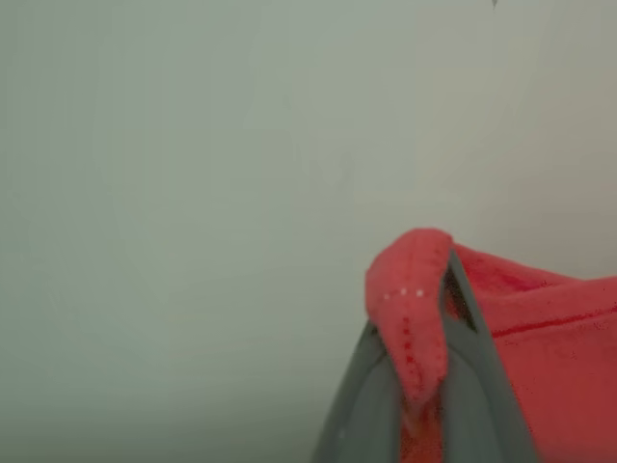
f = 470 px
From the camera, how far is the surface at <181, 402>? 14.6 inches
Does the surface at <165, 394> lie farther from the camera than the surface at <592, 119>? yes
Looking at this photo, what's the depth of the surface at <341, 283>? 12.6 inches
What depth does the camera see the surface at <187, 125> at? 10.8 inches
Can you tell how far the surface at <153, 282> is from the camera? 12.7 inches
For this image, determine the depth of the surface at <201, 273>. 12.6 inches
Using depth, how far is the surface at <201, 273> from the surface at <341, 283>? 3.5 inches
